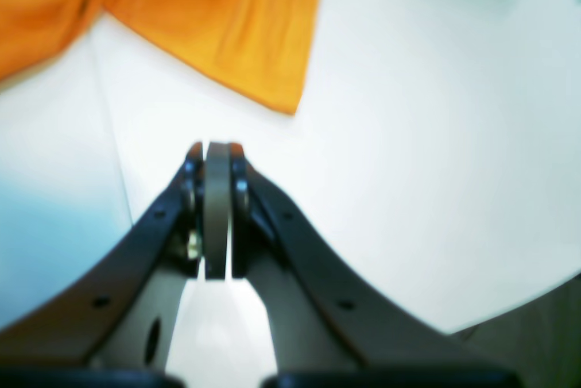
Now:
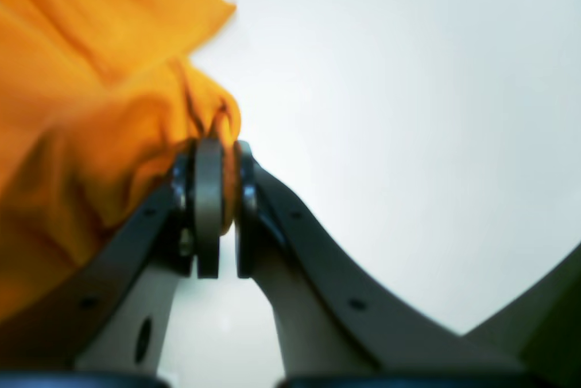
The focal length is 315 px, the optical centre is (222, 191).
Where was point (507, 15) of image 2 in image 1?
[487, 116]
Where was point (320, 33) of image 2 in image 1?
[358, 101]
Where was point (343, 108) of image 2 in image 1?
[368, 150]
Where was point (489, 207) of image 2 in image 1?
[467, 241]
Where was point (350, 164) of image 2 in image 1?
[369, 187]
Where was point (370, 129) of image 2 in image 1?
[385, 167]
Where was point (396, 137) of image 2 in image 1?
[402, 177]
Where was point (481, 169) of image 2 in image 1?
[462, 213]
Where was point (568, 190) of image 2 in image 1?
[528, 245]
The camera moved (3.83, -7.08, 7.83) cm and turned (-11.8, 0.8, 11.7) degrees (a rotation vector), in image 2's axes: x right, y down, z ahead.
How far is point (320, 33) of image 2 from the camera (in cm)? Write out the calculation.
Match in image 1: (358, 101)
Lens distortion: small
Corrected for the turn = (358, 101) rotated by (11.8, -0.8, -11.7) degrees = (336, -2)
Disparity in y = -2 - 33 = -35 px
Pixels from centre = -2 - 191 = -193 px
Depth = (focal length · move down - pixels from centre · move ahead) / disparity = (315 · (-7.08) - (-193) · 7.83) / (-35) = (-2230.2 - (-1511.19)) / (-35) = -719.01 / (-35) = 20.5 cm
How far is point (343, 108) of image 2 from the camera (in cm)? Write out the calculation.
Match in image 1: (368, 150)
Lens distortion: small
Corrected for the turn = (368, 150) rotated by (11.8, -0.8, -11.7) degrees = (353, 51)
Disparity in y = 51 - 108 = -57 px
Pixels from centre = 51 - 191 = -140 px
Depth = (focal length · move down - pixels from centre · move ahead) / disparity = (315 · (-7.08) - (-140) · 7.83) / (-57) = (-2230.2 - (-1096.2)) / (-57) = -1134 / (-57) = 19.9 cm
